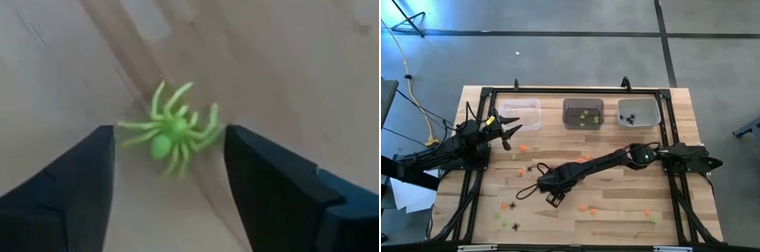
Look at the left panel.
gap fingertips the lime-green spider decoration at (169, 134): 4 millimeters.
